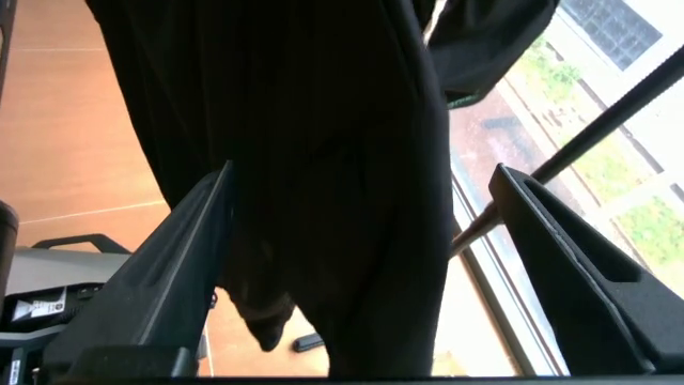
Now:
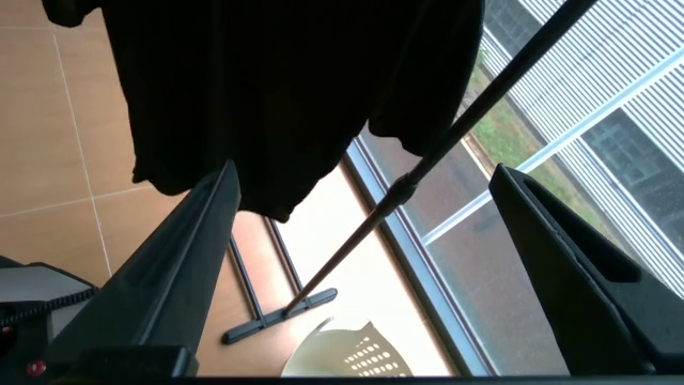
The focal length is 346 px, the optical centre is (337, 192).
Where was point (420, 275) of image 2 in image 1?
[504, 305]
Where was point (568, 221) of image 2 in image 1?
on the gripper
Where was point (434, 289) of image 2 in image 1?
[520, 323]
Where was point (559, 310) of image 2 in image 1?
on the gripper
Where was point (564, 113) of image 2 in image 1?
out of view
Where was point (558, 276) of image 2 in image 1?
on the gripper
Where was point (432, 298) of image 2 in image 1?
[517, 333]
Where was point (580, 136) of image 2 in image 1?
out of view
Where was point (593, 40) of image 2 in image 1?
out of view
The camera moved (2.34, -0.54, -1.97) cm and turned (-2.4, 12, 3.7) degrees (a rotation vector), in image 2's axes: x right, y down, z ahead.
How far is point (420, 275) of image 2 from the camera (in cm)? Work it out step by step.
Same point in image 1: (504, 305)
Lens distortion: small
Without the rotation = (504, 305) rotated by (2.4, -12, -3.7) degrees = (426, 274)
Disparity in x = 426 − 420 = 6 px, too small to triangulate
Depth ≈ 129.5 cm
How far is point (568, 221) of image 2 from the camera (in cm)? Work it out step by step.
Same point in image 1: it moves with the camera, so can't triangulate
Depth ≈ 13.7 cm
